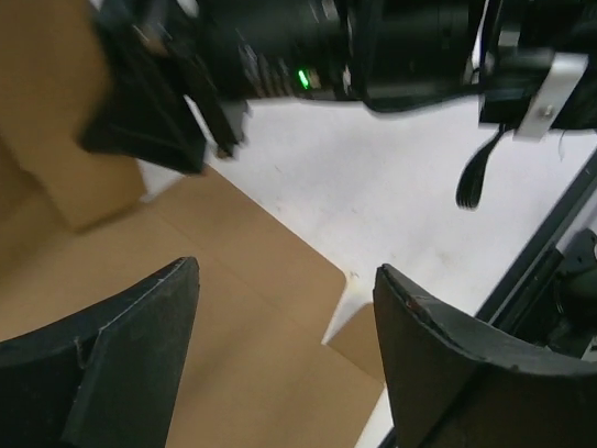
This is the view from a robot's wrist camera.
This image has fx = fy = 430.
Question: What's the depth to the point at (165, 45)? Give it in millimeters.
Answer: roughly 166 millimeters

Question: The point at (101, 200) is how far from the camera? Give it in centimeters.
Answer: roughly 29.4 centimeters

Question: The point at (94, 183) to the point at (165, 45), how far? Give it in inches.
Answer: roughly 5.7 inches

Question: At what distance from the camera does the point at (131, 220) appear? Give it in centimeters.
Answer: roughly 32.8 centimeters

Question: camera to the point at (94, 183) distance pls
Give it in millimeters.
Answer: roughly 278 millimeters

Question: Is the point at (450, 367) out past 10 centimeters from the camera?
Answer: no

